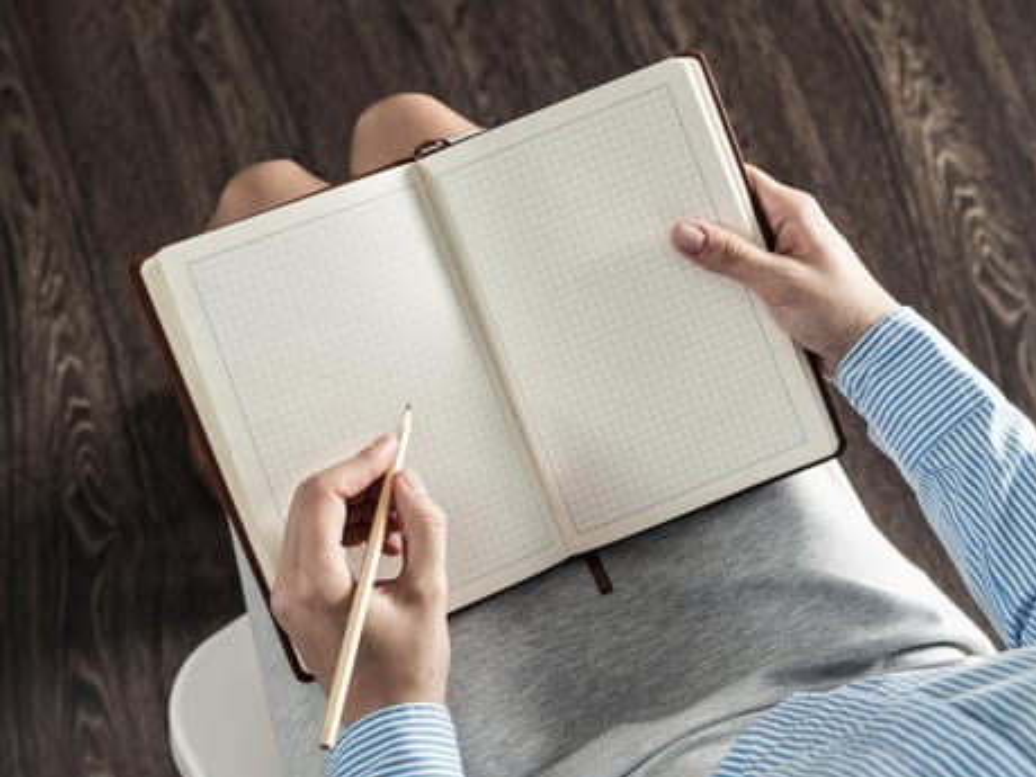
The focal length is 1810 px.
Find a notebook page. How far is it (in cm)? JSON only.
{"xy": [627, 305], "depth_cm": 89.8}
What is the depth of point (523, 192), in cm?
89.2
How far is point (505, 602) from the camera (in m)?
0.913
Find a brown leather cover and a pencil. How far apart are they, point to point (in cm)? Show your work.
Brown leather cover: pixel (422, 152), depth ≈ 90.0 cm
Pencil: pixel (361, 588), depth ≈ 80.1 cm
Difference across the image ≈ 20.8 cm
Depth difference = 90.0 - 80.1 = 9.9 cm
Distance = √(difference across the image² + depth difference²) = √(20.8² + 9.9²) = 23.0 cm
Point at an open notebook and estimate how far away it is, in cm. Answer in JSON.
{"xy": [503, 334], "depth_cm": 89.3}
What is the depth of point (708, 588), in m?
0.913
